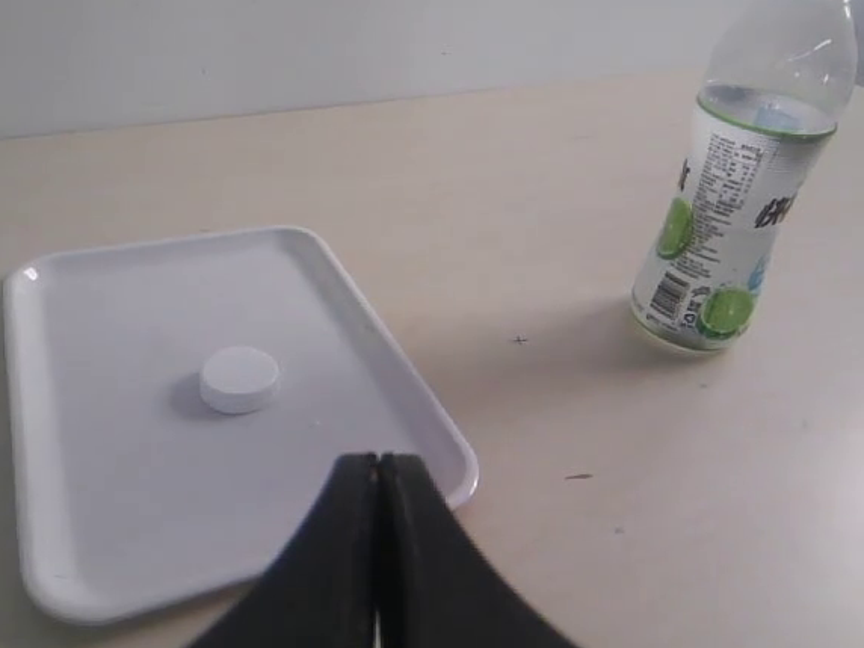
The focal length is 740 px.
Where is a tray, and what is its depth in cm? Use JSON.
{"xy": [80, 588], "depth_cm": 29.2}
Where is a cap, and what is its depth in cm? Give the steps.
Pixel: (239, 378)
Endpoints: (200, 380), (278, 380)
Apparent size = 278 - 200 = 78 px
Physical size ≈ 3.9 cm
Distance from the camera = focal length * physical size / apparent size = 740 * 3.9 / 78 = 37.0 cm
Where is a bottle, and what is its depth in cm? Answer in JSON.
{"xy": [724, 210], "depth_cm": 39.6}
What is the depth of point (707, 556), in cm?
32.9
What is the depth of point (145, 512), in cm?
32.3
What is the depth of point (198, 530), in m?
0.318
